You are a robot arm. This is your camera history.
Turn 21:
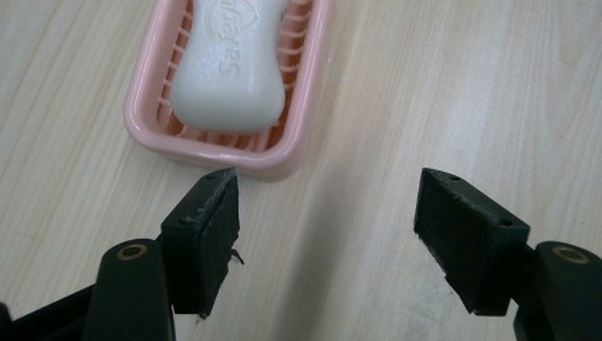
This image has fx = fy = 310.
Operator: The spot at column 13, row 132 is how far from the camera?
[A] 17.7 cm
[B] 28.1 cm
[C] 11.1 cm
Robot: A
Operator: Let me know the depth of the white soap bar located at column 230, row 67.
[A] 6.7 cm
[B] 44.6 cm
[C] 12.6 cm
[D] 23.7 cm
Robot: C
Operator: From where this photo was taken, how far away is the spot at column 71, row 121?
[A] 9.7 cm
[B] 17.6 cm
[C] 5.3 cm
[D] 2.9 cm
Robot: B
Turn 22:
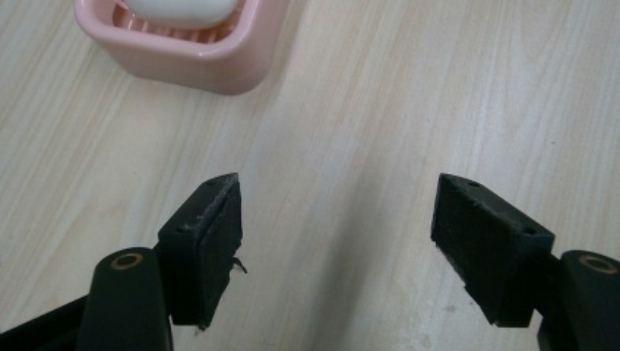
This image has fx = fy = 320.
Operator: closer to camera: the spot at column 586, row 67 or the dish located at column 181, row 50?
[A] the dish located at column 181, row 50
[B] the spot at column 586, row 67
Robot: A
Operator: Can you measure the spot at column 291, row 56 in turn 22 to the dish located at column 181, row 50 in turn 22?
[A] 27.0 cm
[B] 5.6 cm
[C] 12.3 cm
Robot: B
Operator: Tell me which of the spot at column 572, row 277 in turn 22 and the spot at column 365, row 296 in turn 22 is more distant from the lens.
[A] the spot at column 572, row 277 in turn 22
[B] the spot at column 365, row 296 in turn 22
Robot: B
